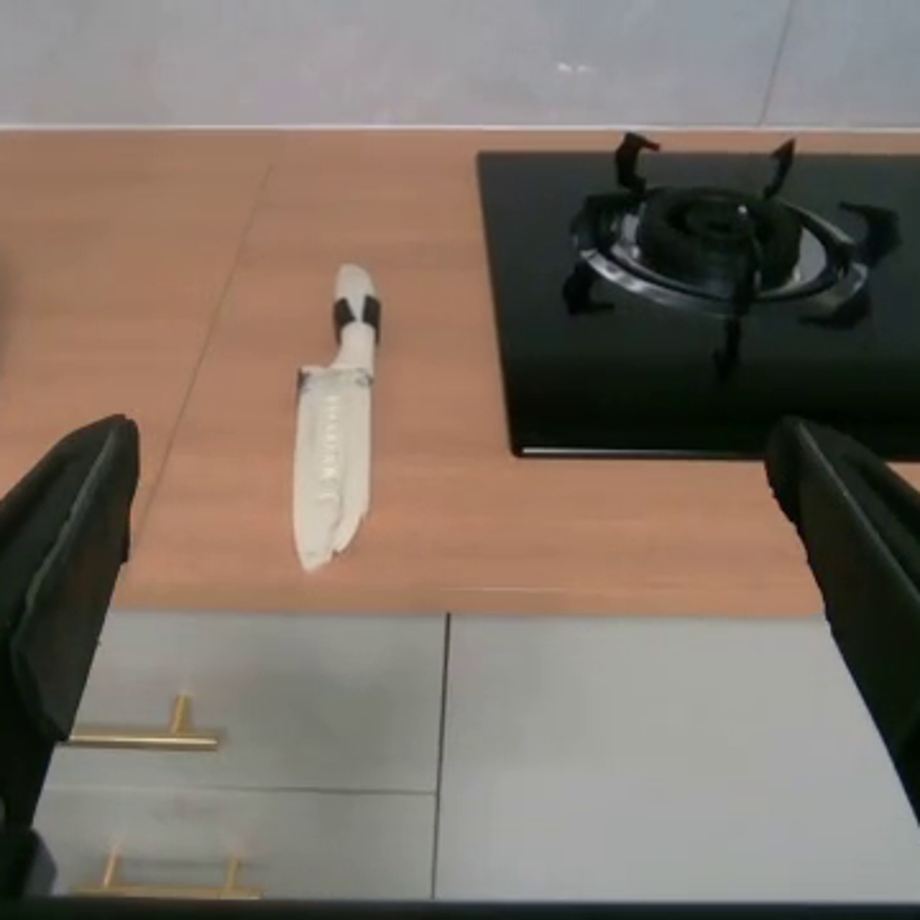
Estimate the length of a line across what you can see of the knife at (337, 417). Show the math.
Physical size ≈ 4.0 cm
Edge pixels: (297, 415), (368, 420)
Size in the image = sqrt((368 - 297)^2 + (420 - 415)^2) = 71 px
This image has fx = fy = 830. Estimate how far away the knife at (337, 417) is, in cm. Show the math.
Distance from the camera = focal length * physical size / size in the image = 830 * 4.0 / 71 = 46.8 cm
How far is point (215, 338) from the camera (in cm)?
53.5
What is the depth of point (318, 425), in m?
0.451
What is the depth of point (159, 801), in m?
0.591
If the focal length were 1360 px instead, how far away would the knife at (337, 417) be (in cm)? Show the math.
Distance from the camera = focal length * physical size / size in the image = 1360 * 4.0 / 71 = 76.6 cm
